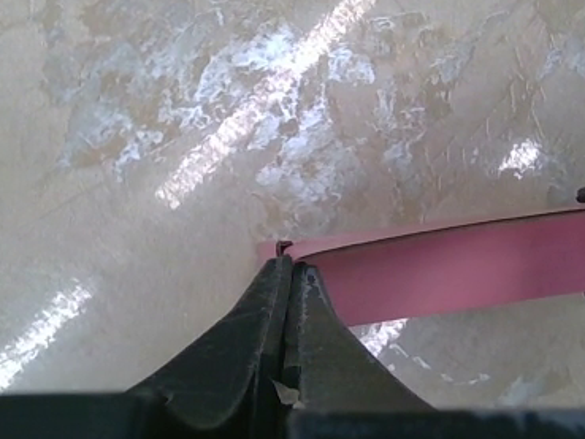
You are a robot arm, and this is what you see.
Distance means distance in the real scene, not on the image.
<question>Report the point-to-point distance between the point at (116, 148) and the point at (436, 208).</question>
<answer>130 millimeters</answer>
<question>So is the point at (10, 8) further from the camera than 300 millimeters, would you say?</question>
<answer>Nope.</answer>
<question>What's the distance between the point at (111, 32) and the point at (403, 118)?</question>
<answer>About 122 millimeters apart.</answer>
<question>What distance is there between the point at (520, 198) and the point at (183, 208)?</question>
<answer>Best guess: 139 millimeters.</answer>
<question>Estimate the camera's range to the point at (183, 208).</question>
<answer>Close to 242 millimeters.</answer>
<question>Camera distance of the point at (436, 208)?</question>
<answer>Close to 252 millimeters.</answer>
<question>How far is the point at (520, 198) from where the picture was taken?</question>
<answer>The camera is 256 millimeters from the point at (520, 198).</answer>
<question>How far does the camera sit from the point at (111, 32)?</question>
<answer>The point at (111, 32) sits about 242 millimeters away.</answer>
